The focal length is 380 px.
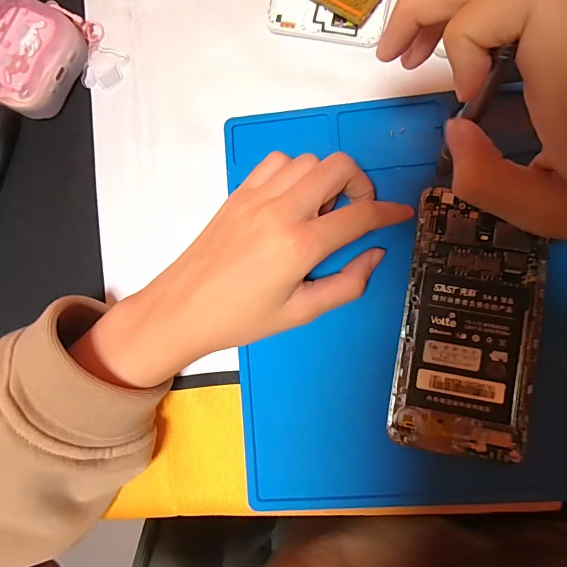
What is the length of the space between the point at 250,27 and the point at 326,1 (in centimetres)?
4.9

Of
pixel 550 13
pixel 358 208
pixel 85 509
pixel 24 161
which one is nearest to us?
pixel 550 13

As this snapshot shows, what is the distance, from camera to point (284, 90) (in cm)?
22.6

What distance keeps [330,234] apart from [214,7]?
17.7cm

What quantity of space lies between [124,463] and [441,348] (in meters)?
0.174

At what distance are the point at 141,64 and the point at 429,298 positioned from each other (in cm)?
22.9

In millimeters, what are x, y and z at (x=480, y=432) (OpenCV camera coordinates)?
(105, 78, 199)

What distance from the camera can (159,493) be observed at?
227 mm

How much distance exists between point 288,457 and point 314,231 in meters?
0.134

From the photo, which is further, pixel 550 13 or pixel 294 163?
pixel 294 163

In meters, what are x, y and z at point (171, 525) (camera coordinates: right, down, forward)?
(-0.114, 0.247, 0.404)

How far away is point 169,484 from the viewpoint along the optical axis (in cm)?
22.7

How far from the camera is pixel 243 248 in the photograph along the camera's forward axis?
17.9cm

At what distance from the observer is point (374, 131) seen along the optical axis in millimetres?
217

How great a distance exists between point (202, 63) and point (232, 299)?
0.157m

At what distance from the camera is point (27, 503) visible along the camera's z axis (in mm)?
190

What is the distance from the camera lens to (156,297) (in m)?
0.194

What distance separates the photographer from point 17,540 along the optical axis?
19.2cm

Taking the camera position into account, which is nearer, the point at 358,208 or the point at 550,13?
the point at 550,13

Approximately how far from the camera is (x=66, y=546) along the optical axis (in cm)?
21.0

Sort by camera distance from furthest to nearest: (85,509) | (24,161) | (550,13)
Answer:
(24,161) > (85,509) > (550,13)

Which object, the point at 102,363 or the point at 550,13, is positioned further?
the point at 102,363

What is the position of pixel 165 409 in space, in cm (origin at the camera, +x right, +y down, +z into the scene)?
(-6.8, 7.4, 22.9)
